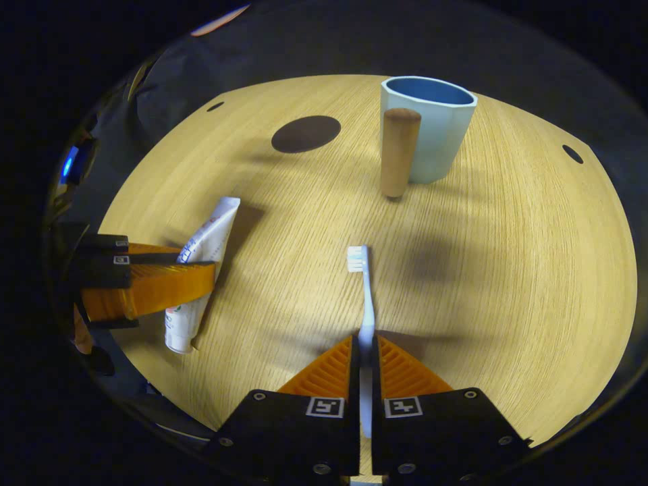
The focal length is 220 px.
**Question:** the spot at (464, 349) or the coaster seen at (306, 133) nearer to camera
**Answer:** spot at (464, 349)

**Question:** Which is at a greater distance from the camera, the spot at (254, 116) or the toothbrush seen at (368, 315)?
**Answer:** spot at (254, 116)

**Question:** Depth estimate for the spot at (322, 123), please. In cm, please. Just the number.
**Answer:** 26.5

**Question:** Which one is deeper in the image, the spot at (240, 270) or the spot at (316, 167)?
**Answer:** spot at (316, 167)

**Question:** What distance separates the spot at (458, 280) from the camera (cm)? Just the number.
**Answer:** 15.1

